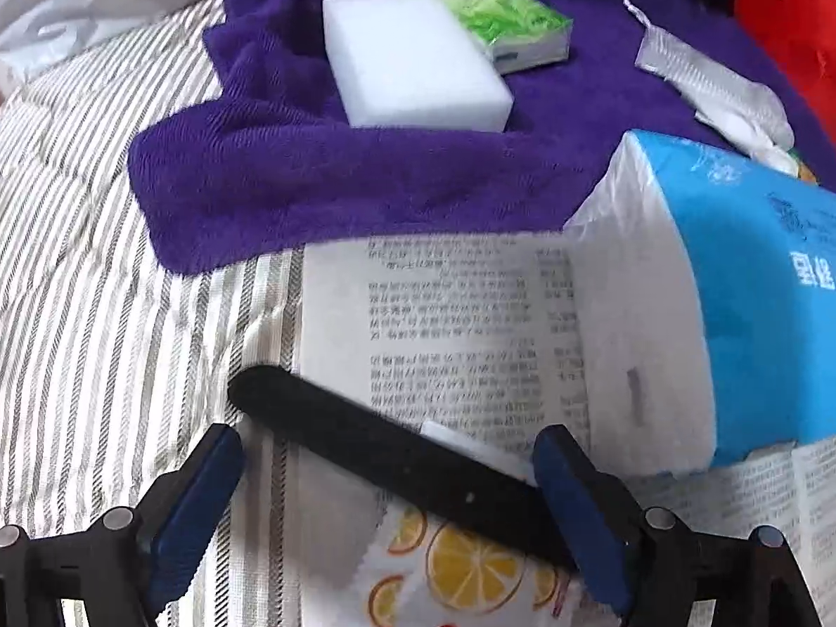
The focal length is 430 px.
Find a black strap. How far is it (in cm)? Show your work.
Pixel: (394, 453)
Edges: (393, 496), (423, 434)
Span in pixels = √((423 − 393)² + (496 − 434)²) = 69 px
Physical span ≈ 1.8 cm
Depth = focal length × physical span / span in pixels = 430 × 1.8 / 69 = 11.2 cm
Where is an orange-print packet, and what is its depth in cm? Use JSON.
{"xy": [464, 593], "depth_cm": 9.6}
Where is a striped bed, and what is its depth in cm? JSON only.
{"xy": [42, 284], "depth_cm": 14.1}
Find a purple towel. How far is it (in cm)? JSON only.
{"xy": [267, 164], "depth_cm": 11.4}
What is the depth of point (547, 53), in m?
0.169
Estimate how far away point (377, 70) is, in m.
0.125
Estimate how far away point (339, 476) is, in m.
0.113
